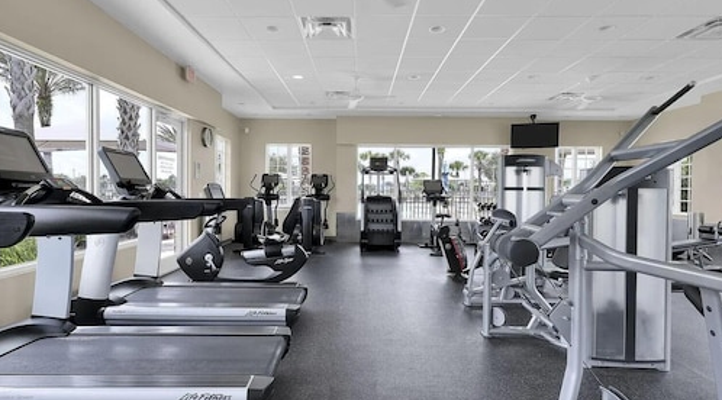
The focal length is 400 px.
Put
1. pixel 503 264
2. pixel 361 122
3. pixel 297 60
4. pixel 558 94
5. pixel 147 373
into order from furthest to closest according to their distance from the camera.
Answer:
1. pixel 361 122
2. pixel 558 94
3. pixel 297 60
4. pixel 503 264
5. pixel 147 373

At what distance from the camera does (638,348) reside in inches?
104

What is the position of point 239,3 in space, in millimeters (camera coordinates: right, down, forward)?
(-1095, -1769, 3593)

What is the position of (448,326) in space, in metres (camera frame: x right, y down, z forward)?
(0.73, 1.07, 3.42)

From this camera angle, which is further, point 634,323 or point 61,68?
point 61,68

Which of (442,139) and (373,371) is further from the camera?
(442,139)

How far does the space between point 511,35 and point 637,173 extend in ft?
10.5

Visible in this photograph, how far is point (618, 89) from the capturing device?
21.6 feet

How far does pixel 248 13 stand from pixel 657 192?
142 inches

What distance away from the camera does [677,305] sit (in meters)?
4.23

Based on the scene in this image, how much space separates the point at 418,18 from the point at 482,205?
422 cm

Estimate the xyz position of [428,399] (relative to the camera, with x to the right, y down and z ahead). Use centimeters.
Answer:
(36, 109, 221)

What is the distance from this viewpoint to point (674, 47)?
186 inches

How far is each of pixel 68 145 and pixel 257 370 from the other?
339 cm

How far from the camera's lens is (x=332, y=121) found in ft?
30.6

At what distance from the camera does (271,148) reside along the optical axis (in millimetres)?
9482

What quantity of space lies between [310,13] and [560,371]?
3537 millimetres

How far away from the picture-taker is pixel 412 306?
4.00 m

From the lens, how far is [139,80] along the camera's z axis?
4.54m

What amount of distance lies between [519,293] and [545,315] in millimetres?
1164

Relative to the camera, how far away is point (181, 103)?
5665 millimetres

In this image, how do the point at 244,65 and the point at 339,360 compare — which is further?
the point at 244,65

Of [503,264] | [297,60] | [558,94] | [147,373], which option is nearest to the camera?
[147,373]
